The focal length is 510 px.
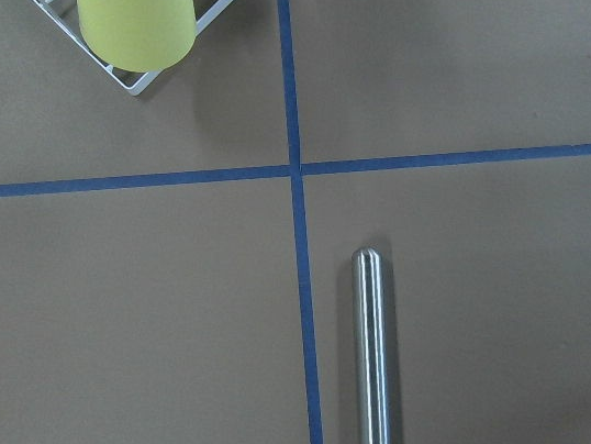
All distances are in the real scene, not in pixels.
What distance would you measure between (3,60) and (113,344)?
10.06 inches

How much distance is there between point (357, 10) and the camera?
44.3 centimetres

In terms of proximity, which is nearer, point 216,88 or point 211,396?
point 211,396

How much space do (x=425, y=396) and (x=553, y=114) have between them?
0.259m

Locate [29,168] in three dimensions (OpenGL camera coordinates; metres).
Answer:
(-0.219, 0.044, -0.431)

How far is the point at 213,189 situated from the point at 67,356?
176 mm

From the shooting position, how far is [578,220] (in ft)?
1.365

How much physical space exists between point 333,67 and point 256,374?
0.262 m

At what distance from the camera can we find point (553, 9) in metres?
0.440

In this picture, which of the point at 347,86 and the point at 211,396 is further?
the point at 347,86

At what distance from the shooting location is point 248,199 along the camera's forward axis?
0.424m

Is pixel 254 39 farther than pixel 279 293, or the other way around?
pixel 254 39

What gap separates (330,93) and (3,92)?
10.73 inches

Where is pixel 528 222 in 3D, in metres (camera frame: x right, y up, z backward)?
(0.194, 0.000, -0.417)

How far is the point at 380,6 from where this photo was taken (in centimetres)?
44.3

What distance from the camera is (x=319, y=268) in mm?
415

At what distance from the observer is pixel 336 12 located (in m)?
0.443

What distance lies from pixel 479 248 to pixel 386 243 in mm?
77

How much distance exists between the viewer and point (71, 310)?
0.415 meters

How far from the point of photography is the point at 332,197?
0.423 metres

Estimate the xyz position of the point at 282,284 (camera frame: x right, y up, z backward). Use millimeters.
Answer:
(-10, -50, -414)
